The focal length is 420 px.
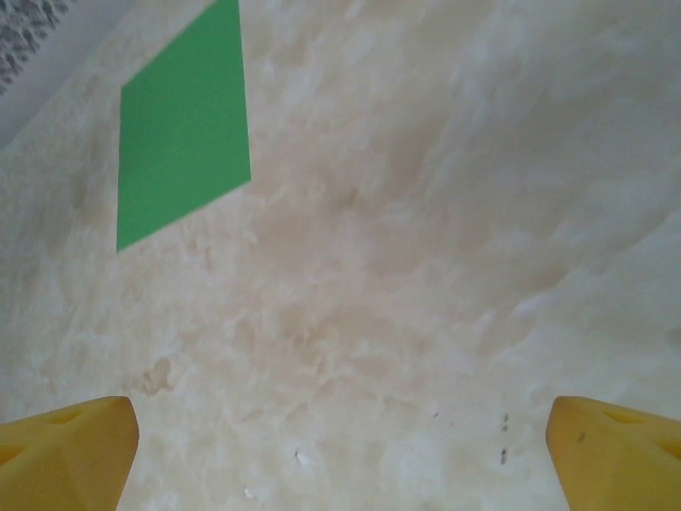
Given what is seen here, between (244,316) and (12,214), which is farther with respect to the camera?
(12,214)

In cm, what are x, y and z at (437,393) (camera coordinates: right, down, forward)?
(4.6, 6.4, 20.0)

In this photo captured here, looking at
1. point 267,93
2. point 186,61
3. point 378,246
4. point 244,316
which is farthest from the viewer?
point 186,61

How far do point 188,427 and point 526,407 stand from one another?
0.237 meters

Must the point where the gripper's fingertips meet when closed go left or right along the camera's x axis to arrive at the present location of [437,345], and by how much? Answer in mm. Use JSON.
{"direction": "right", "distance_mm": 47}

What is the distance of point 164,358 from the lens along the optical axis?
0.336 meters

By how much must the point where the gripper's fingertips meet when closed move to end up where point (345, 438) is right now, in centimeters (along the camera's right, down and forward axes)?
(0.2, 6.1, 13.3)

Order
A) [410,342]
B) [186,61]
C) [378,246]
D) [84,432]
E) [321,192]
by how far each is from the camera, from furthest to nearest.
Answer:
[186,61] → [321,192] → [378,246] → [410,342] → [84,432]

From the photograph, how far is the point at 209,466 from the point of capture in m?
0.285

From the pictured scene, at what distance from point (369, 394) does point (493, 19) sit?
0.205m

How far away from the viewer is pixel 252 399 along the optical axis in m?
0.271

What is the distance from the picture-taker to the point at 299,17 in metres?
0.303

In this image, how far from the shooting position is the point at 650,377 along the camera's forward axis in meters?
0.153

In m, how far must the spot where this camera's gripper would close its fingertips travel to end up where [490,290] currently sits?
0.123

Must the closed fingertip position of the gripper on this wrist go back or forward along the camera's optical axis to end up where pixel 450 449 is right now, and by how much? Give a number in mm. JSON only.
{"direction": "forward", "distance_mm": 99}

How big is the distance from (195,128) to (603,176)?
12.31 inches

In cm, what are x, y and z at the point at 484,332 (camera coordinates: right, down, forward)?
(6.6, 3.3, 19.2)

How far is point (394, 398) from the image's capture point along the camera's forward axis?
0.213 meters

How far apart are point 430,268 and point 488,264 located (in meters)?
0.029

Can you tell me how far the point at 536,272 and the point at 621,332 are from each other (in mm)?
39

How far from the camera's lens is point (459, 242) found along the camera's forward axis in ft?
0.675

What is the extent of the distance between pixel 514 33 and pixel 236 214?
209 mm

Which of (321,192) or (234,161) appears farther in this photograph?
(234,161)

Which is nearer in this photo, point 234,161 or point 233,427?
point 233,427

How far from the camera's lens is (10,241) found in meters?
0.613

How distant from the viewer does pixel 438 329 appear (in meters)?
0.205

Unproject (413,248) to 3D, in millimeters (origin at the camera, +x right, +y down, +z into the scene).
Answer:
(38, -6, 220)
